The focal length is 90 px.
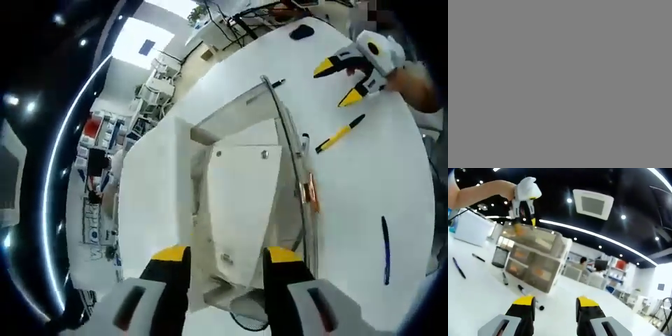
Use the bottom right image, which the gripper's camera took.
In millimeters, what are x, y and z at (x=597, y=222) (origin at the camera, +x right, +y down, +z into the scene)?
(1360, -1093, 2885)

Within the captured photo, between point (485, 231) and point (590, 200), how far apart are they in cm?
209.8

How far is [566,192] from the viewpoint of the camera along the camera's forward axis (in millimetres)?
2029

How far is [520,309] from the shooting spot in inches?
2.52

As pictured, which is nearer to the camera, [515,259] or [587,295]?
[515,259]

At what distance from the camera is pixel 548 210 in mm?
3190

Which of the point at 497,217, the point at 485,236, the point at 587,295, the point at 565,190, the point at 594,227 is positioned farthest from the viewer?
the point at 497,217

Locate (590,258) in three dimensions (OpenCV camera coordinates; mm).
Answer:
(1857, 392, 5023)

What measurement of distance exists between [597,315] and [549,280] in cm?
26.3

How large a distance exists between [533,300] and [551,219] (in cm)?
410.4

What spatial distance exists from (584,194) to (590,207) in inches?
18.05

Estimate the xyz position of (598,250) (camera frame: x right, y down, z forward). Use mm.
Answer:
(2354, -135, 4962)

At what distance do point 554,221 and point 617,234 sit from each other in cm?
282.1

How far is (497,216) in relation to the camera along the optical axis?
4.67 metres

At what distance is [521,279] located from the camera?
1.050 feet

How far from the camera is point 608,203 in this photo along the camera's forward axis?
5.108 ft

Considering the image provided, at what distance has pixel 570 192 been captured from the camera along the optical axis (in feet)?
6.59

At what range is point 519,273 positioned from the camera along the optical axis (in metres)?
0.32

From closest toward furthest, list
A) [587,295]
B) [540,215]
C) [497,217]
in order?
[587,295] → [540,215] → [497,217]

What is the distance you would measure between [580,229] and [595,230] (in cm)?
64.4

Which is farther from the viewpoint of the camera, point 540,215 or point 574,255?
point 574,255

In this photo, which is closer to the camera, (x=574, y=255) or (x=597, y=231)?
(x=597, y=231)

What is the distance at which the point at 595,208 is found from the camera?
1930mm
